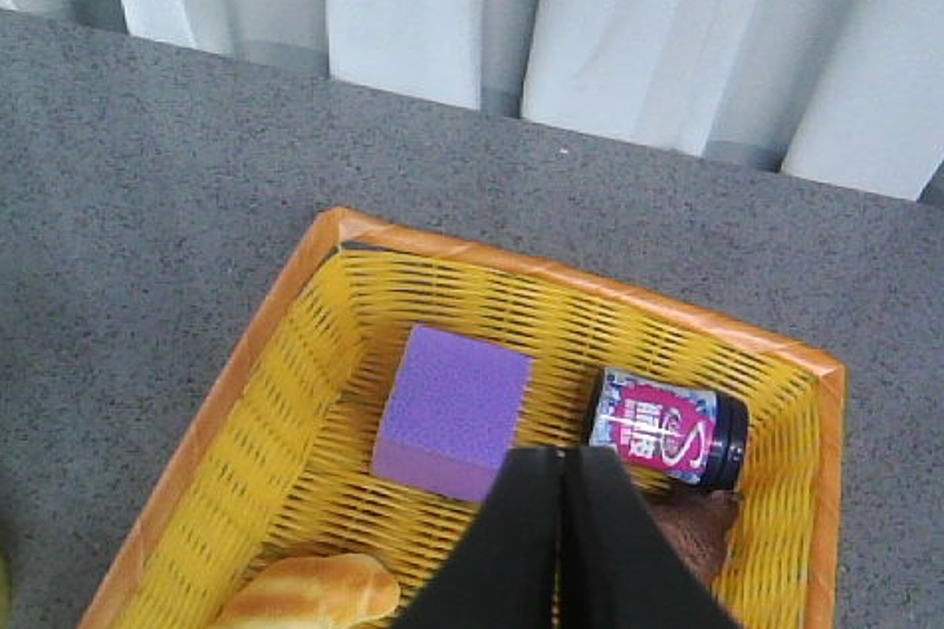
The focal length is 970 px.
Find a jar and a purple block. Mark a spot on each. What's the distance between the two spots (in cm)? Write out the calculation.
Jar: at (679, 431), depth ≈ 48.6 cm
Purple block: at (451, 413), depth ≈ 45.0 cm
Difference across the image ≈ 11.0 cm
Depth difference = 48.6 − 45.0 = 3.6 cm
Total distance = √(difference across the image² + depth difference²) = √(11.0² + 3.6²) = 11.6 cm
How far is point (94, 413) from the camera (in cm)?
49.1
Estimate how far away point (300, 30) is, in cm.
66.0
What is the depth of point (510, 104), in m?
0.674
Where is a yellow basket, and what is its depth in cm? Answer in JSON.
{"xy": [264, 481], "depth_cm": 45.6}
